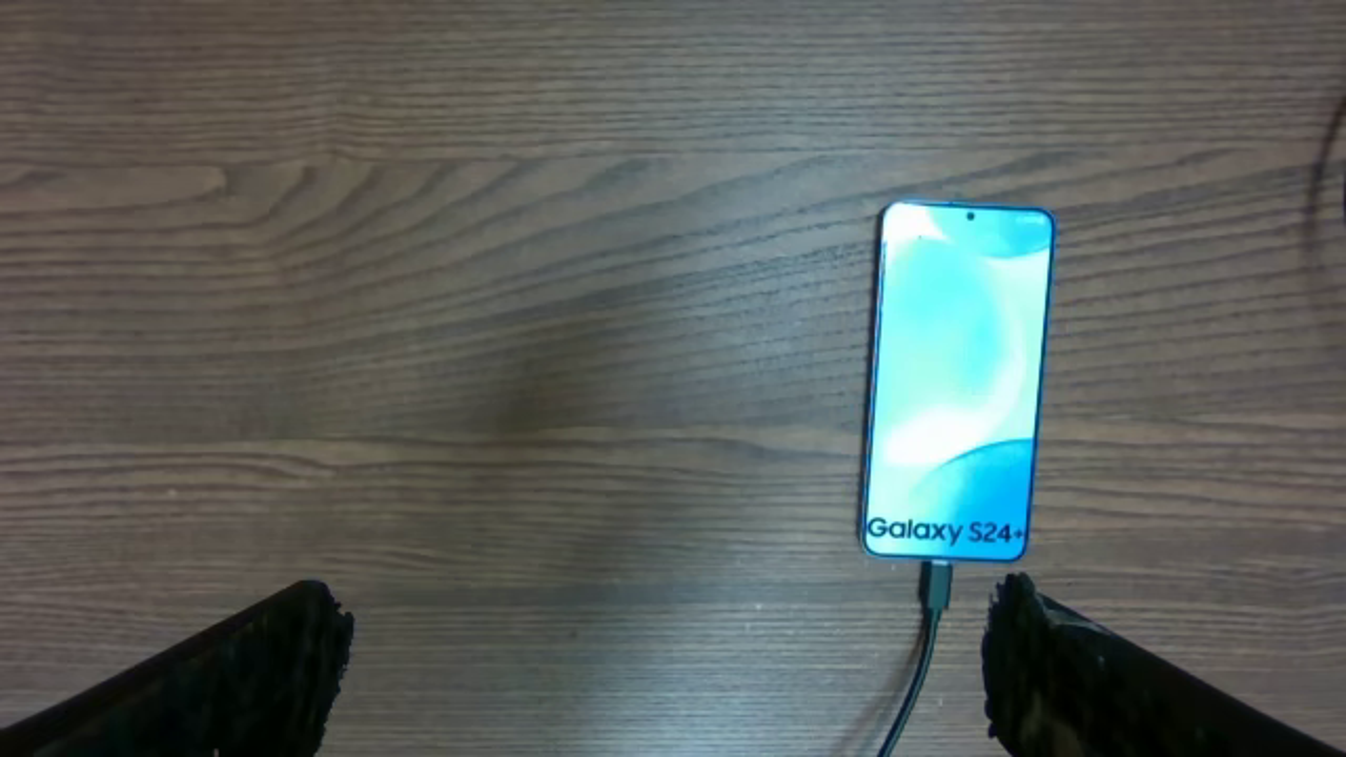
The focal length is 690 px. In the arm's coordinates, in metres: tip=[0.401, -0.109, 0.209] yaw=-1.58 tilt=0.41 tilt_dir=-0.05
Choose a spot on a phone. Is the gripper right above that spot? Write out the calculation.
Phone: at (962, 383)
Spot straight below the gripper: (663, 431)
Error right in the picture ≈ 0.131 m
Error up in the picture ≈ 0.023 m
Picture right, in the arm's axes = (cos(yaw), sin(yaw)) = (cos(-1.58), sin(-1.58)) = (-0.009, -1.000)
Picture up, in the arm's axes = (-sin(yaw), cos(yaw)) = (1.000, -0.009)
Move = error right × picture right + error up × picture up = 0.131 × (-0.009, -1.000) + 0.023 × (1.000, -0.009) = (0.022, -0.131) m
Target = tip + move = (0.401, -0.109) + (0.022, -0.131) = (0.423, -0.240) m
Distance to move = √(0.022² + (-0.131)²) = 0.133 m
Lined up (within 0.02 m)? 0.133 ≥ 0.02, so no
